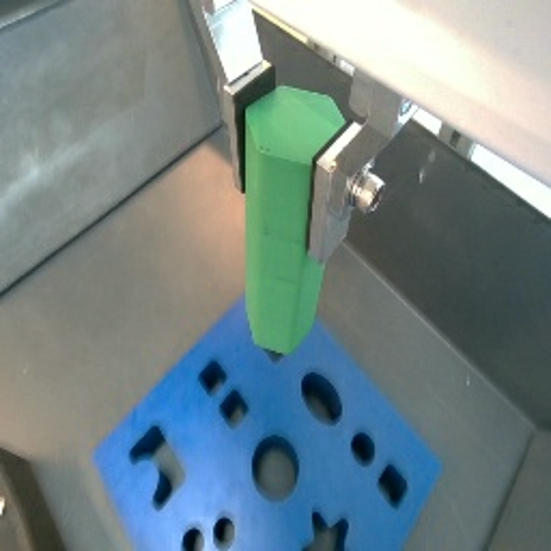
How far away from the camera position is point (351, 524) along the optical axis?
288 millimetres

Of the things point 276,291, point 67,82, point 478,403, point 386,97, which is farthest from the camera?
point 67,82

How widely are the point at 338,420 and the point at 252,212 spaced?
237 millimetres

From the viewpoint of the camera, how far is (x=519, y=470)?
1.166ft

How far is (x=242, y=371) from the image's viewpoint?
1.131ft

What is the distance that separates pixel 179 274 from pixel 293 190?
1.158 feet

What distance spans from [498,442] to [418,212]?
21.0 centimetres

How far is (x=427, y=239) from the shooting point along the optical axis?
1.234 feet

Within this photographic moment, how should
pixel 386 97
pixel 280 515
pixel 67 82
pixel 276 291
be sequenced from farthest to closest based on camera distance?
pixel 67 82 > pixel 280 515 > pixel 276 291 > pixel 386 97

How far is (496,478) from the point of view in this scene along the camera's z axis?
1.152ft

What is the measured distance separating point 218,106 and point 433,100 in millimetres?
546

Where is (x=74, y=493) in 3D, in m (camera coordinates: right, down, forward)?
(-0.199, 0.168, 0.340)

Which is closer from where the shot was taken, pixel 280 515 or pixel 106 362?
pixel 280 515

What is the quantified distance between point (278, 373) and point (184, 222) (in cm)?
23.8

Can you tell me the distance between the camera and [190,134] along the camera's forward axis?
0.55 metres

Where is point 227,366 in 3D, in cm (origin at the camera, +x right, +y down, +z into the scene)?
(-4.4, 7.1, 34.7)

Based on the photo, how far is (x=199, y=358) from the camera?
350mm

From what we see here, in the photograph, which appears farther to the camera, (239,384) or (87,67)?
(87,67)

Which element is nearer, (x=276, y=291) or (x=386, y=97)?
(x=386, y=97)

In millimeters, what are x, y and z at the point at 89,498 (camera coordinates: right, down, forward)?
(-183, 170, 338)

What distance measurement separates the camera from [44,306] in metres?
0.43

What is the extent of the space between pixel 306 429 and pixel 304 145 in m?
0.25

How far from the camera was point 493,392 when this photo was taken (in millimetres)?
388
